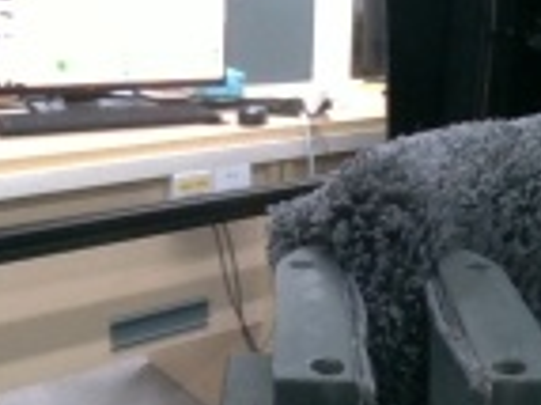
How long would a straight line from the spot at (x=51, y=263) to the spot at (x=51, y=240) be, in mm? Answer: about 374 mm
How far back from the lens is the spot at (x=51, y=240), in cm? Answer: about 104 cm
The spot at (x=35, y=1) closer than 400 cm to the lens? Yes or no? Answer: yes
